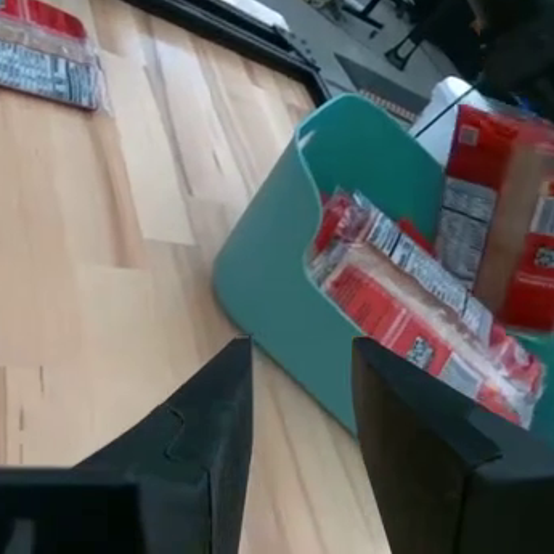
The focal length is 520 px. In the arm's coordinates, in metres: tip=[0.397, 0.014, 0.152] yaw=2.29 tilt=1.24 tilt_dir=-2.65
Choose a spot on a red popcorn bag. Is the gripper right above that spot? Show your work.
Red popcorn bag: at (537, 217)
Where the gripper would land: below the picture
Gap right in the picture ~ 0.199 m
Gap up in the picture ~ 0.190 m
Picture right, in the arm's axes = (cos(yaw), sin(yaw)) = (cos(2.29), sin(2.29)) = (-0.659, 0.752)
Picture up, in the arm's axes = (-sin(yaw), cos(yaw)) = (-0.752, -0.659)
Move = gap right * picture right + gap up * picture up = 0.199 * (-0.659, 0.752) + 0.190 * (-0.752, -0.659) = (-0.274, 0.024) m
Goal = tip + move = (0.397, 0.014) + (-0.274, 0.024) = (0.123, 0.038) m
Distance to move = sqrt((-0.274)**2 + 0.024**2) = 0.275 m
Lined up (within 0.02 m)? 0.275 >= 0.02, so no
